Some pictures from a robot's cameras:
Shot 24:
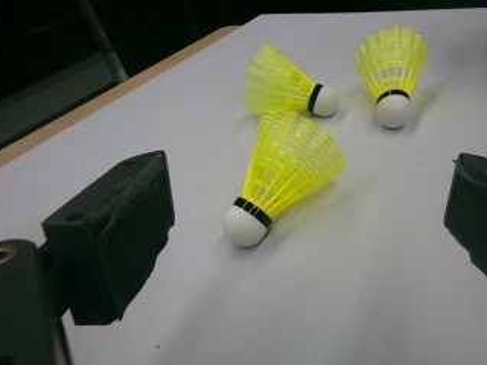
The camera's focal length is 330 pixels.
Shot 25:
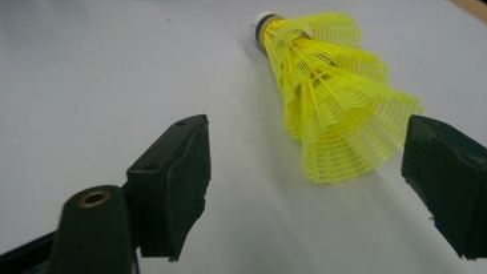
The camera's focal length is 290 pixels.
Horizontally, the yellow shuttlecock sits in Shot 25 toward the right.
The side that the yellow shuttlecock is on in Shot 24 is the right.
